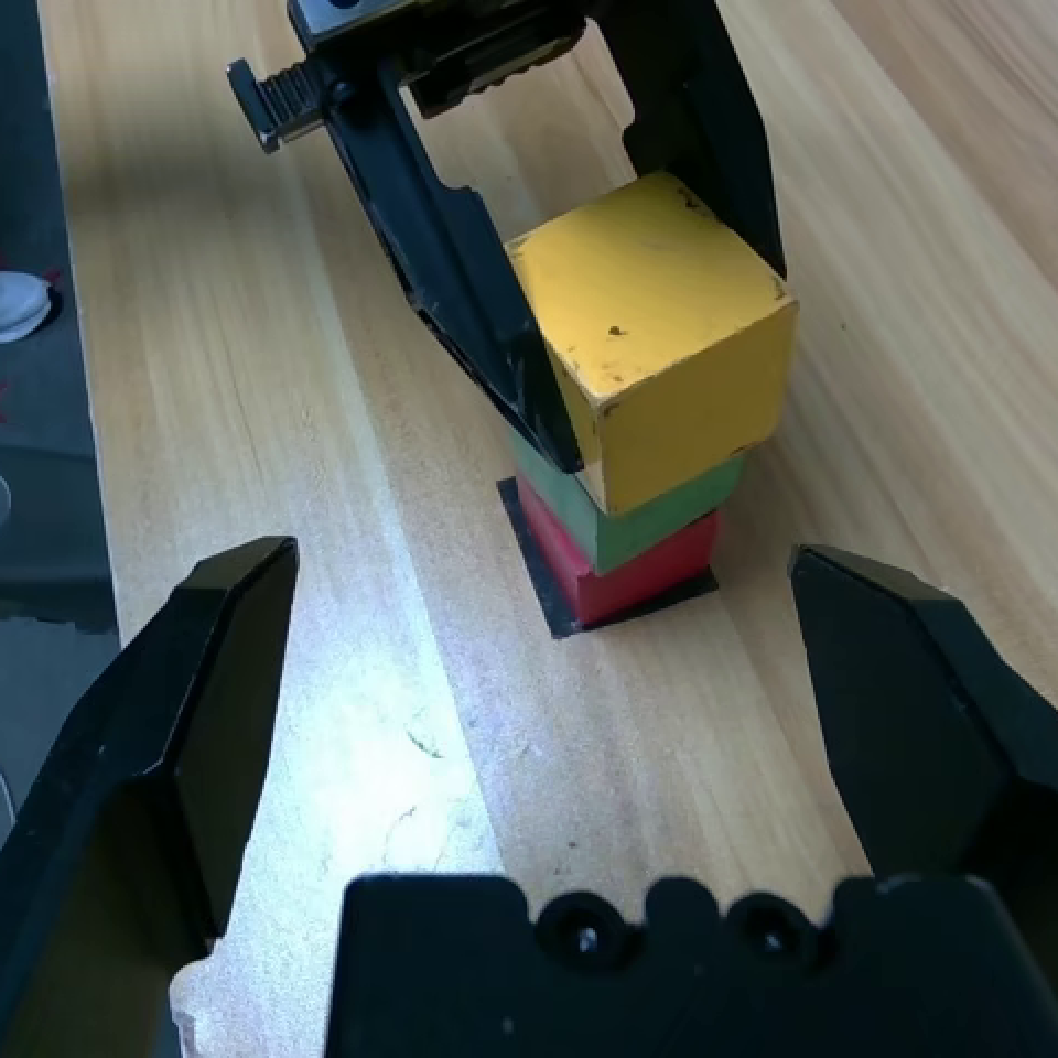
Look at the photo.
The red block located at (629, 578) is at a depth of 23cm.
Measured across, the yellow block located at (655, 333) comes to 4cm.
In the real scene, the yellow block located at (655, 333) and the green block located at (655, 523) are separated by 7cm, point to point.
